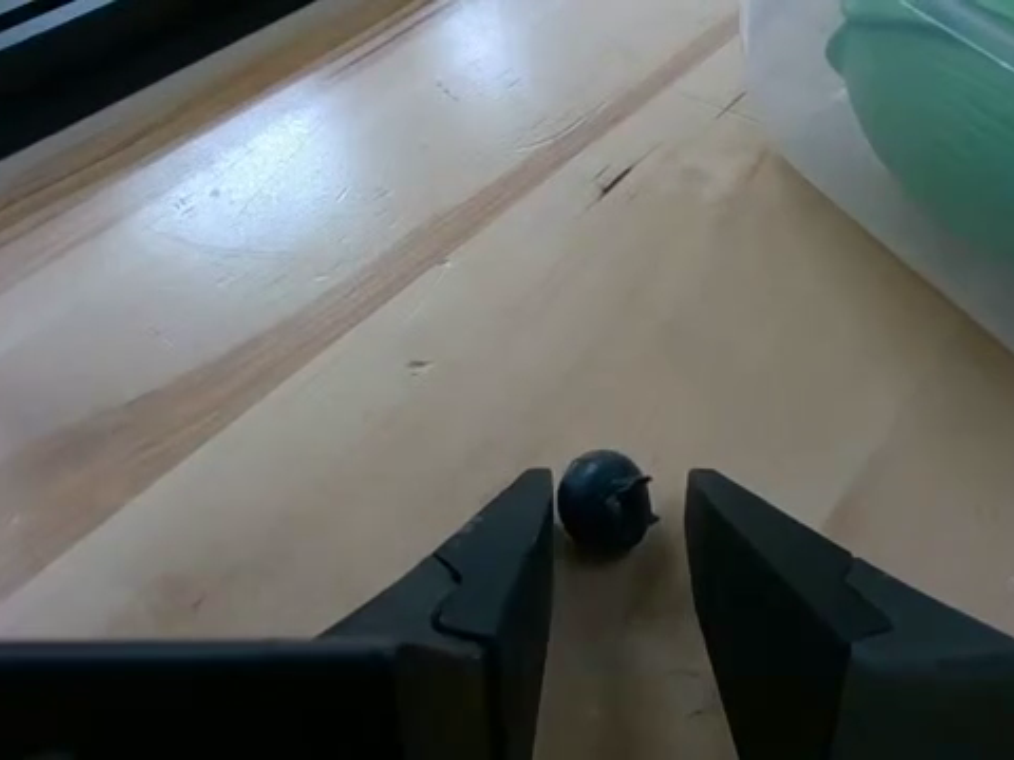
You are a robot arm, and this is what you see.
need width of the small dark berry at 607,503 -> Around 16 millimetres.
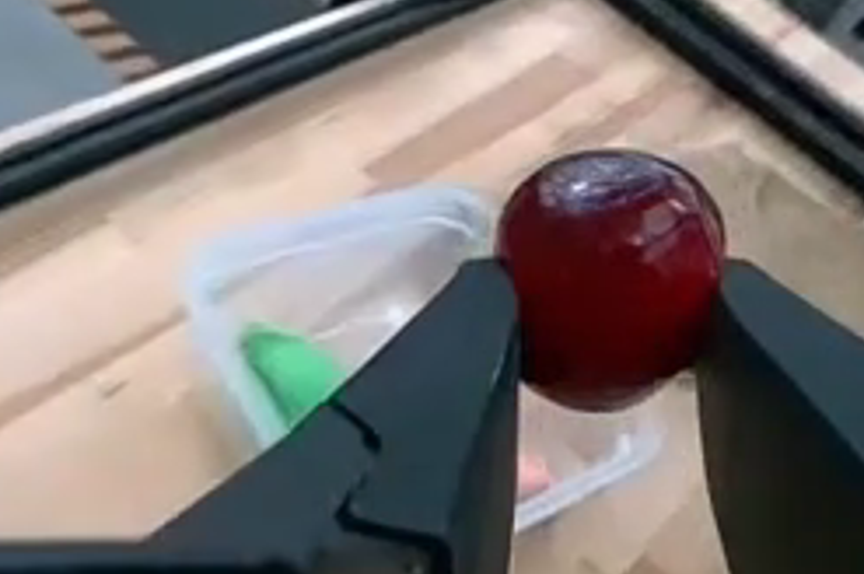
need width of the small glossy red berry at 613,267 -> Around 19 millimetres.
